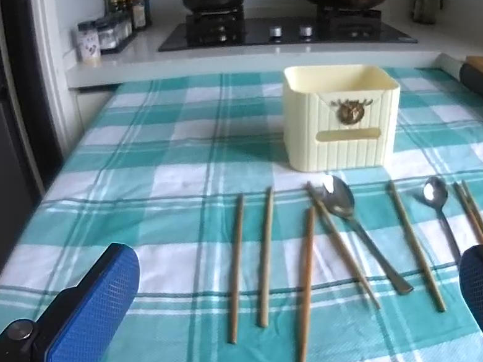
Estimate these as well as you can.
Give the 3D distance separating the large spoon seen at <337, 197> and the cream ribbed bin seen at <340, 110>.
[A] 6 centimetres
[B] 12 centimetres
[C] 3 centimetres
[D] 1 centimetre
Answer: [B] 12 centimetres
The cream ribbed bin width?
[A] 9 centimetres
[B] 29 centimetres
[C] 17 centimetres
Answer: [C] 17 centimetres
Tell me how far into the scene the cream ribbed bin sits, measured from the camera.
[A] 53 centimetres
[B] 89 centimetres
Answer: [A] 53 centimetres
